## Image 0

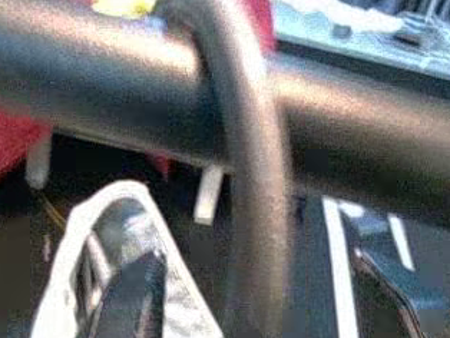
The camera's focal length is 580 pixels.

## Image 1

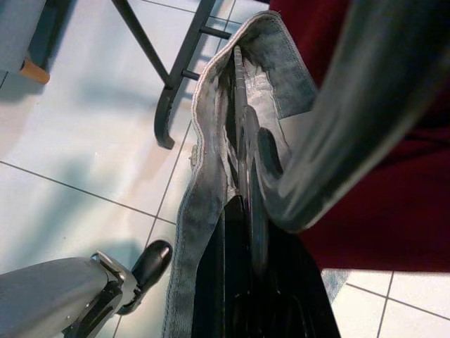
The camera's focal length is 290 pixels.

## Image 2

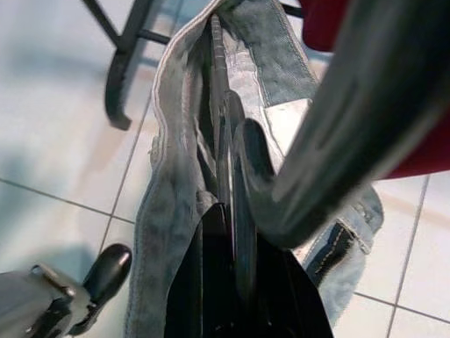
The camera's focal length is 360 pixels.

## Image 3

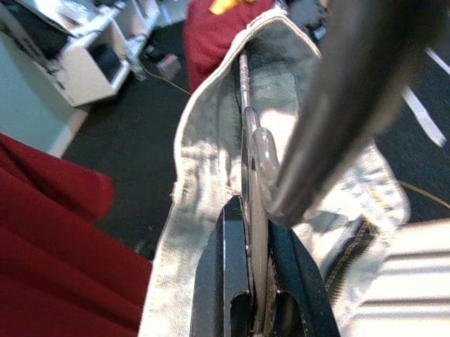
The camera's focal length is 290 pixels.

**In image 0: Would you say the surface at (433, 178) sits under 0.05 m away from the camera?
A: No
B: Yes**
A

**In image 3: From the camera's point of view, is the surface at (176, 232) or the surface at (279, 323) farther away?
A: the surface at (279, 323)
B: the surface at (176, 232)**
B

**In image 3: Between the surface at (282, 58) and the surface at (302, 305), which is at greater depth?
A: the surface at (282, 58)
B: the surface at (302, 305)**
A

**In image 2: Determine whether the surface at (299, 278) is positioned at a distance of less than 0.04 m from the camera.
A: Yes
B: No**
B

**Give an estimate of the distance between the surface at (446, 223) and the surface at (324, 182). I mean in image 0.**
0.03 m

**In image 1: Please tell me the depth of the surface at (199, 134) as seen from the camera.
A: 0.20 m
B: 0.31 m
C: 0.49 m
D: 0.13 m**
D

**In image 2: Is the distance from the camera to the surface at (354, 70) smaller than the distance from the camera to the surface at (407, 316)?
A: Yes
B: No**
A

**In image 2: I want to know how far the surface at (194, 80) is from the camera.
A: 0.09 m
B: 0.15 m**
B

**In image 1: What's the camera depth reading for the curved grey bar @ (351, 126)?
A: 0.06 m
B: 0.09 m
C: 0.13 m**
A

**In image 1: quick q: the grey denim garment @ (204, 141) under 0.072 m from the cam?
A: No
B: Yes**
A

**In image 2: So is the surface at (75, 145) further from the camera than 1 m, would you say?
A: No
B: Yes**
A

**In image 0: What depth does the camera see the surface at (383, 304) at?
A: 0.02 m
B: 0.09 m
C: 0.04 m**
B

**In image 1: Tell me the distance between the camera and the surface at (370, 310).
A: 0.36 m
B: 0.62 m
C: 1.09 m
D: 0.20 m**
B

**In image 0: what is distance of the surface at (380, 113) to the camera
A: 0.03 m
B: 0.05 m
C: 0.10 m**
C

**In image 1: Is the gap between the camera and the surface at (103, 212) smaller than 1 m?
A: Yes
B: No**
A

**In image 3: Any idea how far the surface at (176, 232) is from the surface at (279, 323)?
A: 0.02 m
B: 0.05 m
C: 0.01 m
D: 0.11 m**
B

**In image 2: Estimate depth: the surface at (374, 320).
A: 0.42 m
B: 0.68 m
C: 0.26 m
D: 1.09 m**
B

